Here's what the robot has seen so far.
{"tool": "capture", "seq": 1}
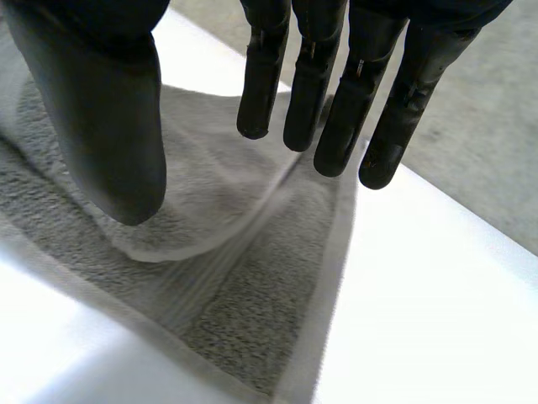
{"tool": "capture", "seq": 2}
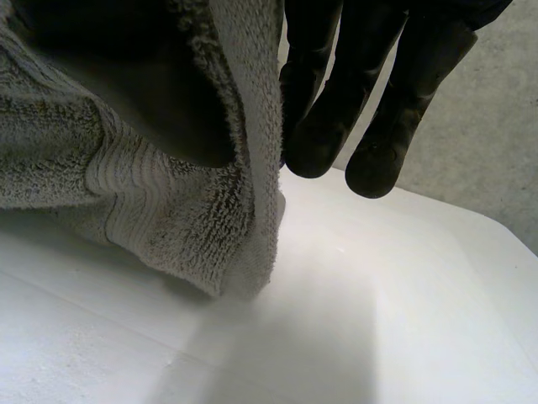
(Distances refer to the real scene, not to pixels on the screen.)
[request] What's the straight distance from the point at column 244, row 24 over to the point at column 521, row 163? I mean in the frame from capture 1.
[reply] ~60.7 centimeters
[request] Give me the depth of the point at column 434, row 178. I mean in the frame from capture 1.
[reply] ~60.7 centimeters
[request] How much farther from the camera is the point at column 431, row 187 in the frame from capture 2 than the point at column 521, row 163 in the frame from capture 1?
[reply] 9.7 centimeters
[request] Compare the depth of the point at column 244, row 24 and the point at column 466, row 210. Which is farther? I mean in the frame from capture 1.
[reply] the point at column 244, row 24
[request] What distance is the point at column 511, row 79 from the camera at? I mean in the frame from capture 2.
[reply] ~54.4 centimeters
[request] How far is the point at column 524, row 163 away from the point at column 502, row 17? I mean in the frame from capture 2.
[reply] ~24.4 centimeters
